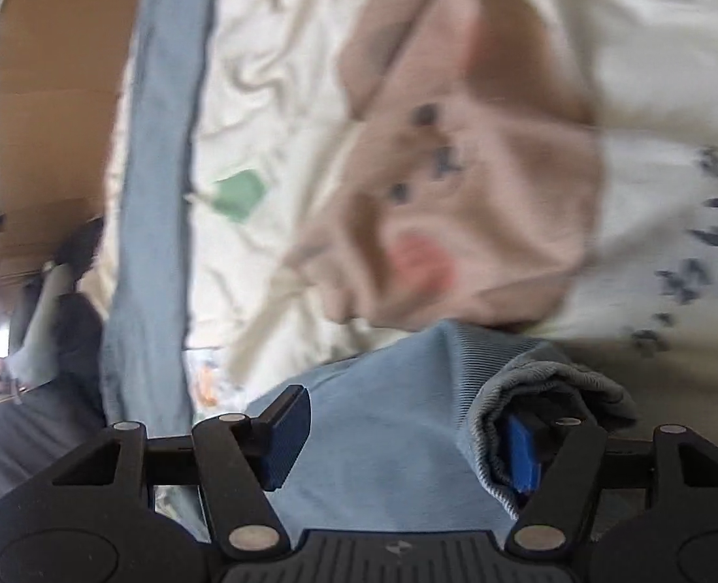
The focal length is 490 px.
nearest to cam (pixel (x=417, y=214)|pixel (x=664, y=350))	pixel (x=664, y=350)
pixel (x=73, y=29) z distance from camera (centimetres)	57
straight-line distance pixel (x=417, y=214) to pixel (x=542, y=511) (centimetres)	18
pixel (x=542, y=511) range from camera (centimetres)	6
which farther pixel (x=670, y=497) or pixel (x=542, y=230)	pixel (x=542, y=230)
